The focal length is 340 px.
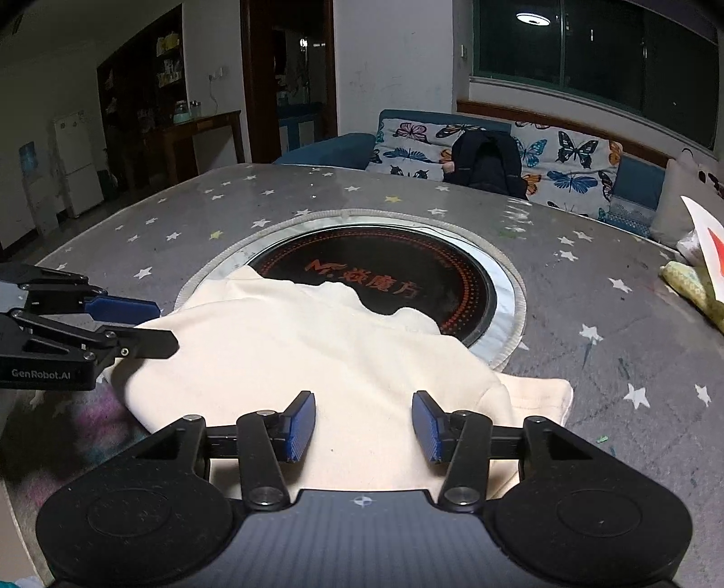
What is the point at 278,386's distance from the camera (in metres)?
0.164

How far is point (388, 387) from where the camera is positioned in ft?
0.530

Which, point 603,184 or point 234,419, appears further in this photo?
point 603,184

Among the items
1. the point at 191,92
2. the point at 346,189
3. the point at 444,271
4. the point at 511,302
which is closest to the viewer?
the point at 511,302

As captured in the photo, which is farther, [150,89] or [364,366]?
[150,89]

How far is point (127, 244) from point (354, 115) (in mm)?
1972

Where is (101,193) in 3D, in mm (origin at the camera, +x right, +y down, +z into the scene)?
(-3412, -1615, 3132)

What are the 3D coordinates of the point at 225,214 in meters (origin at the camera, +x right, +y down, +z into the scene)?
(-0.207, -0.153, 0.450)

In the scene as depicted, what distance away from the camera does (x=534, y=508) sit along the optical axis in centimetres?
4.8

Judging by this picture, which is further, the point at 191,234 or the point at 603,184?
the point at 603,184

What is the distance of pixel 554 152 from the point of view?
4.325 feet

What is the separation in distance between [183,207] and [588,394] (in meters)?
0.606

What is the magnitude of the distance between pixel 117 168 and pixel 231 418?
4.712 m

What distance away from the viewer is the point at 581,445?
0.067m

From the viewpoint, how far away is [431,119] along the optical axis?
1.601m

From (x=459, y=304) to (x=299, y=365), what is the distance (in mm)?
152

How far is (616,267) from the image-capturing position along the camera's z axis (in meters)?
0.317

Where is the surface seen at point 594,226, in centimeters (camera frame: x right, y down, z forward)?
(35.1, -14.0, 41.4)

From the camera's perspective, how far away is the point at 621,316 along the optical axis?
0.244m

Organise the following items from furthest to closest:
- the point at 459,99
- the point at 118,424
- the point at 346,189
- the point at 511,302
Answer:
the point at 459,99, the point at 346,189, the point at 511,302, the point at 118,424

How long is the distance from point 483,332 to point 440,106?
194.6cm

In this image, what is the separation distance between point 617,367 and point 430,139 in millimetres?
1710

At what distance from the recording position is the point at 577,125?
1.559 m
